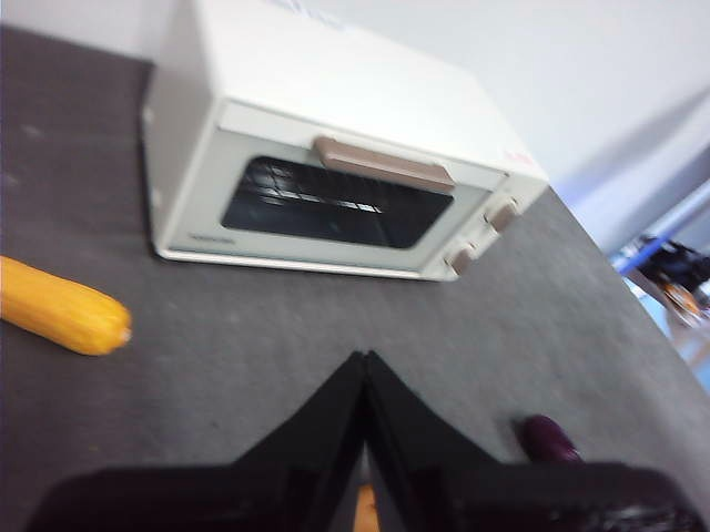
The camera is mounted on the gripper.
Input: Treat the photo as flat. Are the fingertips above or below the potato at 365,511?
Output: above
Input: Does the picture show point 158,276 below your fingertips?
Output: no
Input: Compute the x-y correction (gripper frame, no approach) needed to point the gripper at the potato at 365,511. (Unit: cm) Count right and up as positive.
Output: [0.1, -23.9]
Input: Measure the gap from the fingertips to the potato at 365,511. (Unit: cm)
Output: 30.6
